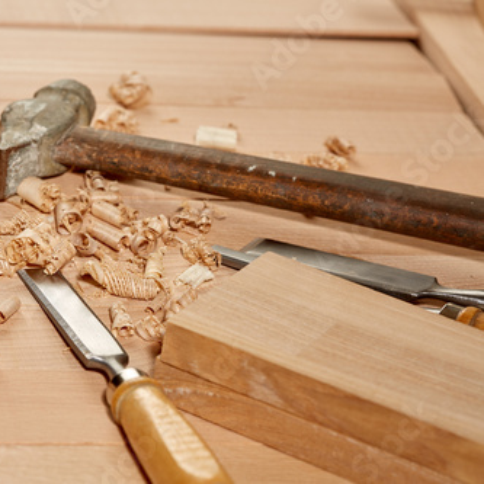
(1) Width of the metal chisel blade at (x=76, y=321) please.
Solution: 1 inch
